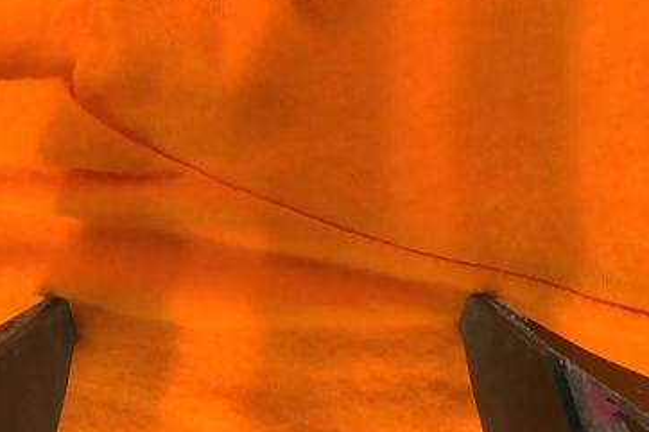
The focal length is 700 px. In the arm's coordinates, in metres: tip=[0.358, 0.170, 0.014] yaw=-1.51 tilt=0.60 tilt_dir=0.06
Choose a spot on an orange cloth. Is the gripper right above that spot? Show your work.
Orange cloth: at (413, 51)
Where the gripper would land: (267, 315)
Offset right in the picture ≈ 0.028 m
Offset up in the picture ≈ 0.054 m
Picture right, in the arm's axes = (cos(yaw), sin(yaw)) = (cos(-1.51), sin(-1.51)) = (0.061, -0.998)
Picture up, in the arm's axes = (-sin(yaw), cos(yaw)) = (0.998, 0.061)
Move = offset right × picture right + offset up × picture up = 0.028 × (0.061, -0.998) + 0.054 × (0.998, 0.061) = (0.056, -0.025) m
Goal = tip + move = (0.358, 0.170) + (0.056, -0.025) = (0.414, 0.145) m
Length of the move = √(0.056² + (-0.025)²) = 0.061 m
Lined up (within 0.02 m)? 0.061 ≥ 0.02, so no
